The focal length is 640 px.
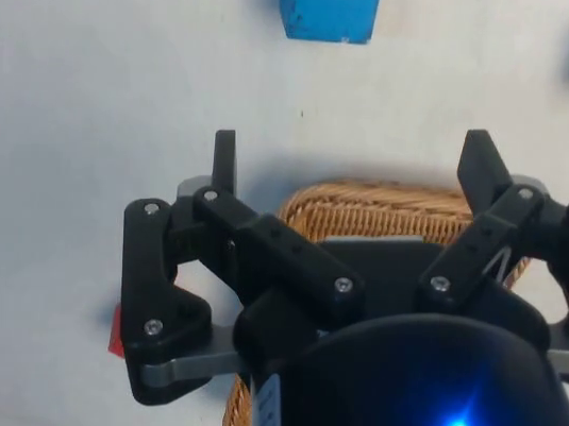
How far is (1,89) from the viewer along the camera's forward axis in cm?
43.6

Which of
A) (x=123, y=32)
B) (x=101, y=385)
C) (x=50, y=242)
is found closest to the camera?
(x=123, y=32)

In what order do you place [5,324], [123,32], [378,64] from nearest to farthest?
[123,32] → [378,64] → [5,324]

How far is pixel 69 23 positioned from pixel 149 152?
0.339ft

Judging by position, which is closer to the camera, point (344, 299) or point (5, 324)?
point (344, 299)

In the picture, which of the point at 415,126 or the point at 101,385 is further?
the point at 101,385

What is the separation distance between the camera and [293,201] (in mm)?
441

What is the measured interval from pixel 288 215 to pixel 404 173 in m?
0.113

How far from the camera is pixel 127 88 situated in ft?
1.459

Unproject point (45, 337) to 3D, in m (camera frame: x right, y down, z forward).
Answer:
(-0.216, 0.112, 0.579)

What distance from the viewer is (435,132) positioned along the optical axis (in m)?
0.487

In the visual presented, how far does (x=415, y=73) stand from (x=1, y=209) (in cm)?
32.3

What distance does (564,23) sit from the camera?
1.463 feet

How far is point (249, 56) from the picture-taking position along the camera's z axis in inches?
17.28

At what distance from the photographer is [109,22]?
41.7cm

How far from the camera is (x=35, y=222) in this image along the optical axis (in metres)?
0.503

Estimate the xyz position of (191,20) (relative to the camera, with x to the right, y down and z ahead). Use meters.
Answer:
(-0.060, -0.123, 0.421)

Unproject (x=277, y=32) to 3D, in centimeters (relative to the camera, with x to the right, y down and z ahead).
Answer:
(-0.5, -11.9, 43.1)

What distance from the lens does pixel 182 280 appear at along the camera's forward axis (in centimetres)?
55.5

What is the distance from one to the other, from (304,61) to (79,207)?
20.6 centimetres

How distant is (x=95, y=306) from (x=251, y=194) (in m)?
0.179

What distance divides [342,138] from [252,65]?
8.9 centimetres
